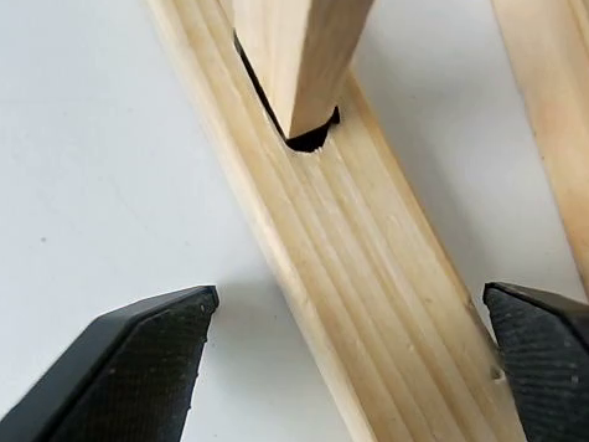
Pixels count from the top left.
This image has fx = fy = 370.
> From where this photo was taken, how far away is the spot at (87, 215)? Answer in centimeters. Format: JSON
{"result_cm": 11}
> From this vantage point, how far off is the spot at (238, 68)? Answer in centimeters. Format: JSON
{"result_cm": 10}
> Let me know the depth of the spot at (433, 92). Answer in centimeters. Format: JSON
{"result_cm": 13}
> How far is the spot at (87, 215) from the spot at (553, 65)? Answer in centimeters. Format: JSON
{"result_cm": 15}
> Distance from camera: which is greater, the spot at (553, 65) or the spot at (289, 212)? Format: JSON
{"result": "spot at (553, 65)"}
